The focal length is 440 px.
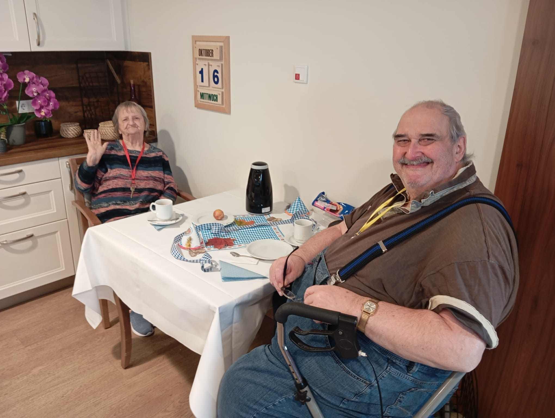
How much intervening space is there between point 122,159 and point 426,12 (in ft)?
5.48

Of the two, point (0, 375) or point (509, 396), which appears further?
point (0, 375)

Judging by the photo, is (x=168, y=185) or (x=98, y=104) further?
(x=98, y=104)

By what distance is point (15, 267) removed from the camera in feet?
8.16

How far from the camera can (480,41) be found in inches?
57.4

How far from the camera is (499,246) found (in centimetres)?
108

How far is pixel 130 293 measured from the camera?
1688mm

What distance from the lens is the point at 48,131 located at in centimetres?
272

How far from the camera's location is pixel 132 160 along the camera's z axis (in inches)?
95.5

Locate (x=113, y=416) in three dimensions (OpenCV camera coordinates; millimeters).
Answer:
(-679, 857, 1812)

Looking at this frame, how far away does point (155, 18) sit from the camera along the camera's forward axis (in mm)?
2654

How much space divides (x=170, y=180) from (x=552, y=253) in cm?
188

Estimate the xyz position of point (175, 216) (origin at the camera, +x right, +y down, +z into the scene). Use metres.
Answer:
(-0.45, 0.03, 1.95)

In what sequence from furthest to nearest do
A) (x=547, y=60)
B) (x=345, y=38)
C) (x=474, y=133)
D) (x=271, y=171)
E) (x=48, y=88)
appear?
(x=48, y=88), (x=271, y=171), (x=345, y=38), (x=474, y=133), (x=547, y=60)

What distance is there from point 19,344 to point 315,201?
1.66 meters

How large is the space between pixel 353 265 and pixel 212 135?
1536 millimetres

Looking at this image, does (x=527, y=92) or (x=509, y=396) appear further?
(x=509, y=396)

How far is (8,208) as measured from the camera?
2381 mm

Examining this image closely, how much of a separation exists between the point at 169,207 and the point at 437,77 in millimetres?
1179

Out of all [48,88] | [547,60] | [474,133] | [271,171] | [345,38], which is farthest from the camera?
[48,88]

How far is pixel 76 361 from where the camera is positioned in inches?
83.3

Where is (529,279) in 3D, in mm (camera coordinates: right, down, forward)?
(838, 235, 1461)

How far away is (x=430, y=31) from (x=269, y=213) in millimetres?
1021
